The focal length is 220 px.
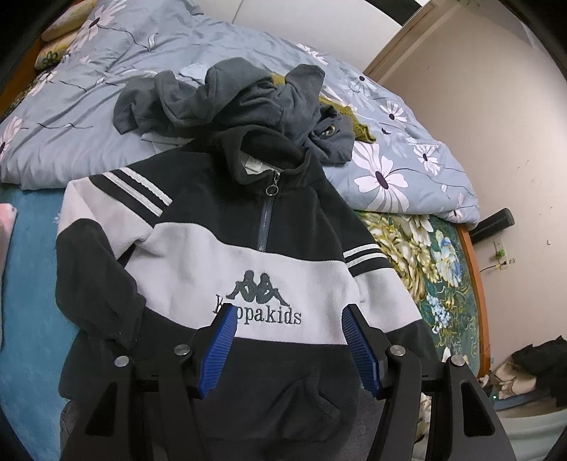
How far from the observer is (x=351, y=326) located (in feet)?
0.333

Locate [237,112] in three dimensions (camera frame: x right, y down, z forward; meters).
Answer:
(-0.070, -0.197, 0.266)

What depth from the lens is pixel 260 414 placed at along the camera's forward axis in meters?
0.219

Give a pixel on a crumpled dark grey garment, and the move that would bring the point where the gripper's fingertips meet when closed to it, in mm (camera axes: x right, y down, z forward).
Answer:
[230, 95], offset (-68, -221, 80)

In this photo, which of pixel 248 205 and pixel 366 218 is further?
pixel 366 218

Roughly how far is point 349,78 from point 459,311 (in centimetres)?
102.1

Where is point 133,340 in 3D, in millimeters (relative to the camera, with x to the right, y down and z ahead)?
(-181, 108, 195)

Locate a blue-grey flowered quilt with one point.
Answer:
(105,71)

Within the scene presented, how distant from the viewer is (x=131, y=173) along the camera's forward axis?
220 mm

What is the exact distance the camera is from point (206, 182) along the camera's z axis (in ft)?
0.929

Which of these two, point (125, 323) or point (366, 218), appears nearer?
point (125, 323)

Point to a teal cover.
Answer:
[31,283]

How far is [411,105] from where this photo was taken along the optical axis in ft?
5.899

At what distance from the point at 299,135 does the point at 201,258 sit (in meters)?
0.253

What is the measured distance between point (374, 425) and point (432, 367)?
8.85 inches

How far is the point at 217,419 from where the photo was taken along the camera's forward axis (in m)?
0.198

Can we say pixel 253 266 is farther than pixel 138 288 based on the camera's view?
Yes

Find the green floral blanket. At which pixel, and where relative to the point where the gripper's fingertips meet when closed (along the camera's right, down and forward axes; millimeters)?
(425, 266), offset (375, 11, 371)

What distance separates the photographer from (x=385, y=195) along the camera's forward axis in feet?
1.463

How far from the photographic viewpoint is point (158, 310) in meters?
0.231

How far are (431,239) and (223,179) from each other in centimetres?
60.0
